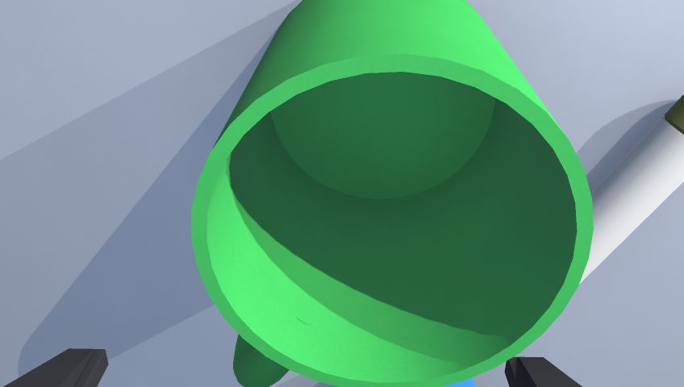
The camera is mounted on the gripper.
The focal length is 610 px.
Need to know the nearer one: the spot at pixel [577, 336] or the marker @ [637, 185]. marker @ [637, 185]
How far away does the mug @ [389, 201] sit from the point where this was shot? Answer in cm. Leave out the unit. 20.6
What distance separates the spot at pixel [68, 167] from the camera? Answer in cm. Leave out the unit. 21.1
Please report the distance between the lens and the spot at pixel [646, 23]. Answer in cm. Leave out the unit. 18.0
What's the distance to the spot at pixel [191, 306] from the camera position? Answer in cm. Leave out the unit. 23.9
